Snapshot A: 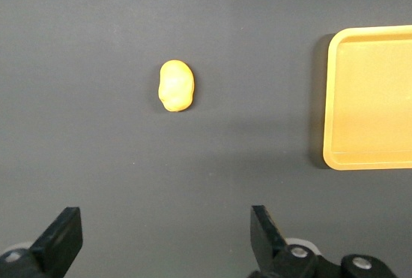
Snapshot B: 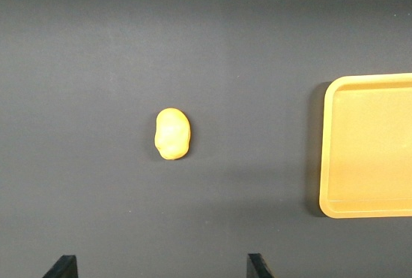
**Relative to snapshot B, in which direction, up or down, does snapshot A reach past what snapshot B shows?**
Down

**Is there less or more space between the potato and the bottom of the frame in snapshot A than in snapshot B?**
More

